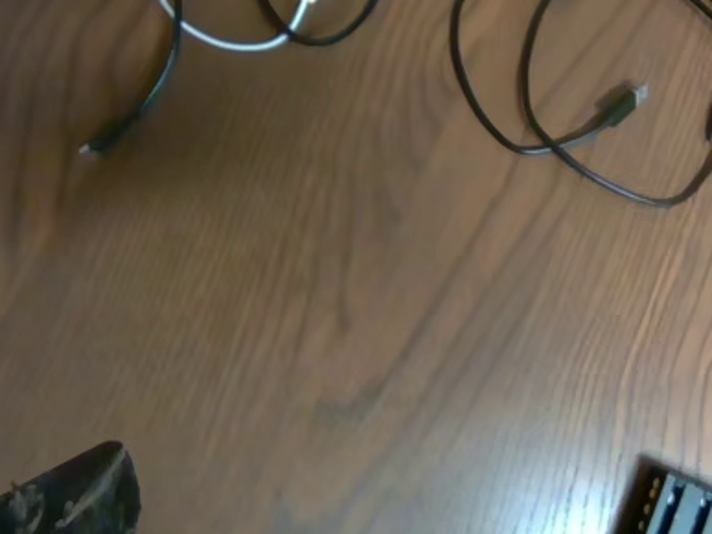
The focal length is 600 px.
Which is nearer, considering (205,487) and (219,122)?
(205,487)

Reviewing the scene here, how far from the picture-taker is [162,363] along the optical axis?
1.171 feet

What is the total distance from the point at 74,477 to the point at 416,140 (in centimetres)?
33.0

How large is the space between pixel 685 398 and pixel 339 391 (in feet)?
0.72

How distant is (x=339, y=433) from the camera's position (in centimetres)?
35.1

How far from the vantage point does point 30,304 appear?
362mm

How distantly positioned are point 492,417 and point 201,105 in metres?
0.26

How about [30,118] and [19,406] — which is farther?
[30,118]

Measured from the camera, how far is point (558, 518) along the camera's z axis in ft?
1.13

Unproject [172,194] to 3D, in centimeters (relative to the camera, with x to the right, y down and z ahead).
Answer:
(-10.8, -4.3, 37.2)

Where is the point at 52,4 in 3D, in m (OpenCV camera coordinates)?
(-0.182, -0.158, 0.390)

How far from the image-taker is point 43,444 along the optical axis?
350 millimetres

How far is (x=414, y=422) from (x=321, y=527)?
8.0 centimetres

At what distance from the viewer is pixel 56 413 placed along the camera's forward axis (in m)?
0.35

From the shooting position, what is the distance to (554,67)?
1.274ft

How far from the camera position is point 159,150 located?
376mm

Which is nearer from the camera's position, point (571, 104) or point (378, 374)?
point (378, 374)

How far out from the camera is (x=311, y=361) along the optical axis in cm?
35.8

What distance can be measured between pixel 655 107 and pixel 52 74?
1.253 ft

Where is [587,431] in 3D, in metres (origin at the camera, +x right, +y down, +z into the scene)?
(0.144, 0.102, 0.353)

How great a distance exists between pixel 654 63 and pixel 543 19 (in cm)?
8.2
